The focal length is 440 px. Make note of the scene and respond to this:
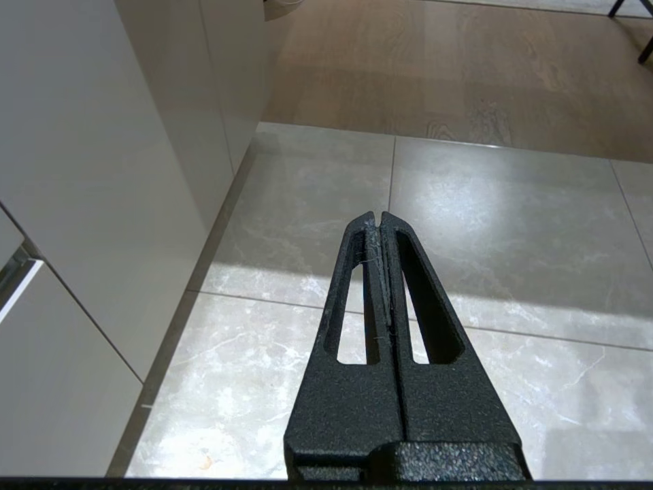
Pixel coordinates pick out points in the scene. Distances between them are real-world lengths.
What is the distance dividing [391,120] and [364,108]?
10.0cm

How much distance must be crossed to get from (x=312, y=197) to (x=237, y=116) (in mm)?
266

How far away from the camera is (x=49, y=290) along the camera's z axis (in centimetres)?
46.0

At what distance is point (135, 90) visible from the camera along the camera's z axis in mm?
573

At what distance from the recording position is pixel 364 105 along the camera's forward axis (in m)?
1.42

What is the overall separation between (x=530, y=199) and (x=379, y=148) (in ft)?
1.41

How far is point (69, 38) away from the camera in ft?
1.46

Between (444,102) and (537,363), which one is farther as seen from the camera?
(444,102)

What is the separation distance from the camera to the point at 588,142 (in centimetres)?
131.0

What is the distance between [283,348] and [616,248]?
81.1cm

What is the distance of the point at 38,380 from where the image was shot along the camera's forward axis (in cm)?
46.0

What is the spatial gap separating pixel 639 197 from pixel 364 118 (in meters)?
0.79

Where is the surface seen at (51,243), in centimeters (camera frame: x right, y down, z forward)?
(-27.9, -0.1, 45.5)

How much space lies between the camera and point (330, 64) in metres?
1.60

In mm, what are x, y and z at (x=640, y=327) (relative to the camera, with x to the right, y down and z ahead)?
(646, 169, 889)

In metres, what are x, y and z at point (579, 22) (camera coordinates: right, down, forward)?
(1.092, -0.964, 1.890)

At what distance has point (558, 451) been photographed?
0.73m

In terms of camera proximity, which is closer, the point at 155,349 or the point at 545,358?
the point at 155,349

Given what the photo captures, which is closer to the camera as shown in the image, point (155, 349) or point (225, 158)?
point (155, 349)

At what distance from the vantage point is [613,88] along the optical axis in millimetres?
1519

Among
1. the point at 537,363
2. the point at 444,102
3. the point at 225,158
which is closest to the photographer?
the point at 537,363

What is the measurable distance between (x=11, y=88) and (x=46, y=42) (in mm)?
63

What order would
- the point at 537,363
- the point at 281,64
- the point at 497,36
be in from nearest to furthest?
the point at 537,363, the point at 281,64, the point at 497,36
